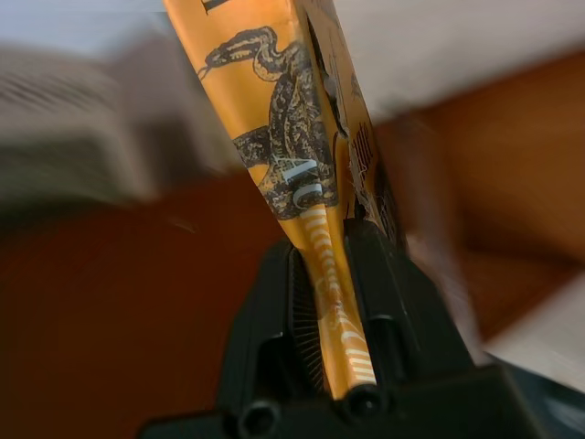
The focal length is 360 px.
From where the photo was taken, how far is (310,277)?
88 mm

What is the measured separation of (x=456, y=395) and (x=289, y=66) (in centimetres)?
6.7

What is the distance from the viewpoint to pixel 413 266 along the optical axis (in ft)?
0.242

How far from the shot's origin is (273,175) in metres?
0.083

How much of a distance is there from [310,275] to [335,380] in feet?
0.098

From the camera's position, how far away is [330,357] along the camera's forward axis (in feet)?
0.302

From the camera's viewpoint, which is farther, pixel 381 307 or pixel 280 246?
pixel 280 246

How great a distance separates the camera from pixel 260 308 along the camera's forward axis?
0.073m

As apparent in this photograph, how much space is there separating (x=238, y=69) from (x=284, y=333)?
5.5 centimetres

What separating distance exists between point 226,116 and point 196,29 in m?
0.018

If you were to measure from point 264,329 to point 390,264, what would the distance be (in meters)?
0.028

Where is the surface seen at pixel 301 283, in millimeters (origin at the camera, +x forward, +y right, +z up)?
(81, 2, -14)

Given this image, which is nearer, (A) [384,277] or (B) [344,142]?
(A) [384,277]

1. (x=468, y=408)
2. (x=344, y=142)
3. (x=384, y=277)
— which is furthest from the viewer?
(x=344, y=142)

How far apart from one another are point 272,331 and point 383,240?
0.033 metres

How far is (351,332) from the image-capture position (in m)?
0.089

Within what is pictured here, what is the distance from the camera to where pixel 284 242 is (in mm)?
92

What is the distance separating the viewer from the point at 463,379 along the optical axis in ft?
0.173

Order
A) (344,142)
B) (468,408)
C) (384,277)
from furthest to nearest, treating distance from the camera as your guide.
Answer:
1. (344,142)
2. (384,277)
3. (468,408)

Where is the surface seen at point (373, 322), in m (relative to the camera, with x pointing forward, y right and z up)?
(0.065, 0.015, -0.018)

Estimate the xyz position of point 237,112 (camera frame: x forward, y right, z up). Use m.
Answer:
(0.079, -0.012, 0.024)

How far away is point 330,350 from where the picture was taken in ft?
0.300

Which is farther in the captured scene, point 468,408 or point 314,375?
point 314,375
